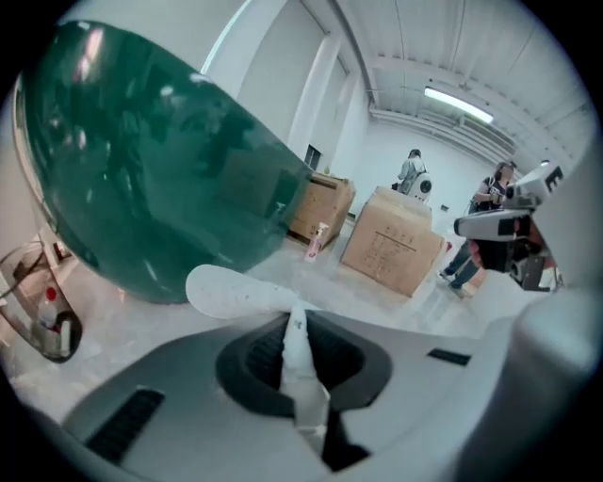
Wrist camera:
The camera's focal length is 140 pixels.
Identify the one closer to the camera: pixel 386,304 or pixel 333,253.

Pixel 386,304

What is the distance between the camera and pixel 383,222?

76.6 cm

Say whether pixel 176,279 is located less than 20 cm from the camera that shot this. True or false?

False

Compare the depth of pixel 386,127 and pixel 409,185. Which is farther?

Pixel 386,127

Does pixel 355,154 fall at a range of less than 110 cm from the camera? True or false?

False

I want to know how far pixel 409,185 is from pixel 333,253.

156.0 cm

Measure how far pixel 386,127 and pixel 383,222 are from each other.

319.1 cm

